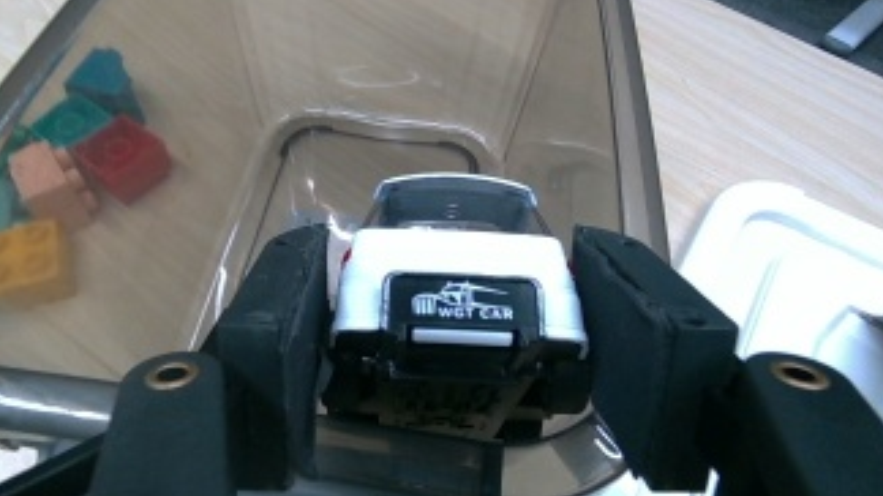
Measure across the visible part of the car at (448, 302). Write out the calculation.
Physical size ≈ 3.6 cm
Edges: (336, 288), (582, 320)
Apparent size = sqrt((582 - 336)^2 + (320 - 288)^2) = 248 px
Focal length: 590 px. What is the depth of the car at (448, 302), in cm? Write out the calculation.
Distance from the camera = focal length * physical size / apparent size = 590 * 3.6 / 248 = 8.6 cm
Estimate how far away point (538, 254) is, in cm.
9.3
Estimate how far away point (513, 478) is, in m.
0.09
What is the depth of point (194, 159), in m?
0.25
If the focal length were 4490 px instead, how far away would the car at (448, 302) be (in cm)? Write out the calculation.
Distance from the camera = focal length * physical size / apparent size = 4490 * 3.6 / 248 = 65.2 cm
